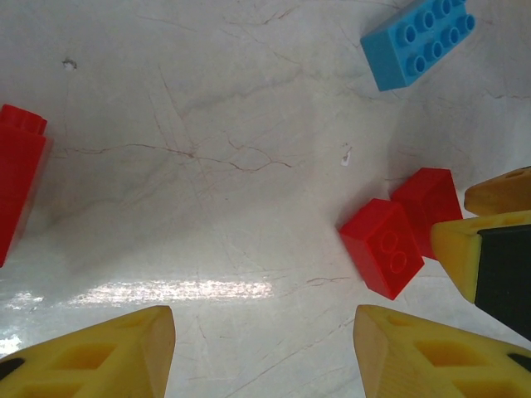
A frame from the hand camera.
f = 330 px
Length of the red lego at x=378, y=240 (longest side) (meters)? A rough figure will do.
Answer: 0.05 metres
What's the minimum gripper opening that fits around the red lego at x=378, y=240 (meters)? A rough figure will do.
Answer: 0.04 metres
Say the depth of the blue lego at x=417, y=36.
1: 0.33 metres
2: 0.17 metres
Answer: 2
